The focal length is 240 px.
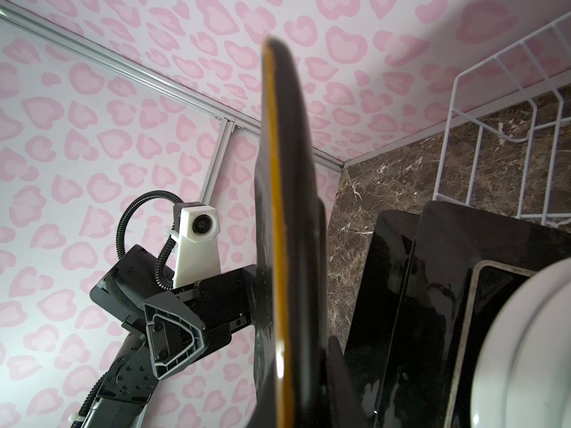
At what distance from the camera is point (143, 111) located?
27.08 inches

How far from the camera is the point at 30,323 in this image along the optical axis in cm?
61.7

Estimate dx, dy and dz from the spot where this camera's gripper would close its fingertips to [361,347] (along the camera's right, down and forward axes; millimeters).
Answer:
(64, 65, 121)

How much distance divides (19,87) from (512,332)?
0.968 metres

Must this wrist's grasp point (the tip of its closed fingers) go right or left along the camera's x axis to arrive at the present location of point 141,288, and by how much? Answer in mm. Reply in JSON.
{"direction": "left", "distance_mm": 173}

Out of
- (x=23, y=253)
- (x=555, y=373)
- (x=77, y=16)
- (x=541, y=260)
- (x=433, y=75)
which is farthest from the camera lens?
(x=23, y=253)

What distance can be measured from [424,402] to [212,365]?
2.349ft

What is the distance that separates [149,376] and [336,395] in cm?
33.2

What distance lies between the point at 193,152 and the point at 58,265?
41.6 centimetres

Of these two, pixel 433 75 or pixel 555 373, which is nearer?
pixel 555 373

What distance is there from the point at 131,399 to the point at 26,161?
623mm

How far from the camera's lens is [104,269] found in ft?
2.167

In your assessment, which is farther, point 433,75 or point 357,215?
point 357,215

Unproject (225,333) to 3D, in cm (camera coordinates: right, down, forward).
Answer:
(-6.2, 11.8, 25.8)

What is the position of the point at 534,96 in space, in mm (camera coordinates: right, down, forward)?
(362, -161, 318)

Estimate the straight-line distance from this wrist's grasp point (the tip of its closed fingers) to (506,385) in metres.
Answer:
0.140

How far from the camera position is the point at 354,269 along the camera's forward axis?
0.589m

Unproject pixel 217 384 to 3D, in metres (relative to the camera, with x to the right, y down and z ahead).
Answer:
(-0.199, 0.479, 0.735)

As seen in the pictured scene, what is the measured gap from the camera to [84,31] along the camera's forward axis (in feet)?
1.994

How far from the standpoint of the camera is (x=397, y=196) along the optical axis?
518 mm

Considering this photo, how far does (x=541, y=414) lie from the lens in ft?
0.383

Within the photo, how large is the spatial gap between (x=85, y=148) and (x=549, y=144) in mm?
926

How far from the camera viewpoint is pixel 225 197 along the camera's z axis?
751mm

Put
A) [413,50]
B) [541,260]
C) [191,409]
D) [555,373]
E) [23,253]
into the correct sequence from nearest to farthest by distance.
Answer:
[555,373] < [541,260] < [413,50] < [23,253] < [191,409]

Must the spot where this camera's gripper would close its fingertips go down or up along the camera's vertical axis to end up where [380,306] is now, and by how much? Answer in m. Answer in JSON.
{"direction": "down", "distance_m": 0.030}

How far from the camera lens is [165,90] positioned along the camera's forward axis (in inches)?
26.98

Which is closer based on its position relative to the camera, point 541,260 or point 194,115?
point 541,260
